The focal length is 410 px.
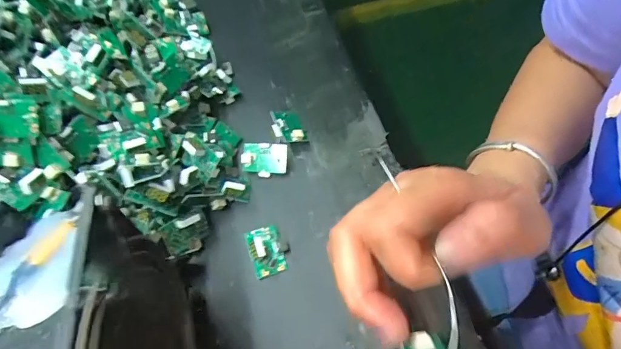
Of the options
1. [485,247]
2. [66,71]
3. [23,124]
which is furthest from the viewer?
[66,71]

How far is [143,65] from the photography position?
30.5cm

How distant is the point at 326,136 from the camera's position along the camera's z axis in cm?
31.6

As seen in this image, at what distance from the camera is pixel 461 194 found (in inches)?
6.70

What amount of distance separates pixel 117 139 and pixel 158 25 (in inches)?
5.68

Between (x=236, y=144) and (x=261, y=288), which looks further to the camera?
(x=236, y=144)

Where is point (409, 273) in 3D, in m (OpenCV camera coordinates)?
(0.039, 0.039, 0.162)

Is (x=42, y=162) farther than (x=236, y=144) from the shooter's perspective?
No

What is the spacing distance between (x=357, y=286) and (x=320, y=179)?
0.135 m

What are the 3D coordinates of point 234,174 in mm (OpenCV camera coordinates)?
(-54, 0, 292)

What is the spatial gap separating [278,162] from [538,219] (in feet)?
0.577

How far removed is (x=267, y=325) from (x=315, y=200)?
0.089 meters

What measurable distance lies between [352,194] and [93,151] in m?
0.173

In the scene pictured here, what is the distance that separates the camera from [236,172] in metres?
0.293

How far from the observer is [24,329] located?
0.125 metres

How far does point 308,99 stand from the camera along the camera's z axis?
0.335m

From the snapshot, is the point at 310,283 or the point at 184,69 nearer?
the point at 310,283

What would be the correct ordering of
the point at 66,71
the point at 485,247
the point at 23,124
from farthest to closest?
1. the point at 66,71
2. the point at 23,124
3. the point at 485,247

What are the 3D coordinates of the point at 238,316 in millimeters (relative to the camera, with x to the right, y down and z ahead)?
(-43, 84, 243)

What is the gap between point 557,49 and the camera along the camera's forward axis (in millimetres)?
312

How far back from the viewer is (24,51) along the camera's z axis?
271 millimetres

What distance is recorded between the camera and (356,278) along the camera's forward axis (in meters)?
0.169
